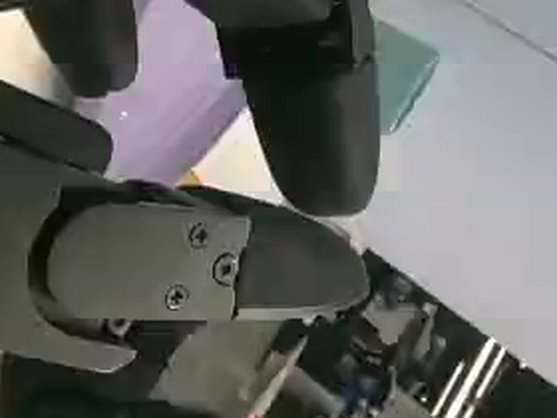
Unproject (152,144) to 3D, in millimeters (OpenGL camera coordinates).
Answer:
(-71, 37, -436)

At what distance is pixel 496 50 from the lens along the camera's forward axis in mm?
682

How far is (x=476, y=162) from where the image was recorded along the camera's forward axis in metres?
0.78

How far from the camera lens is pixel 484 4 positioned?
2.159 ft

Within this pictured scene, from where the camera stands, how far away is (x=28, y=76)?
320 millimetres

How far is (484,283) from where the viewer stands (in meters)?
0.89

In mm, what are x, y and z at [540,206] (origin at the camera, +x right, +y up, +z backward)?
(252, 4, -770)

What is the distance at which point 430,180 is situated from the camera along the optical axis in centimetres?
83.4

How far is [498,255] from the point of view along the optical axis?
84.7cm

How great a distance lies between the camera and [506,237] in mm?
826

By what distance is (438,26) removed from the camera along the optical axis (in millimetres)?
701
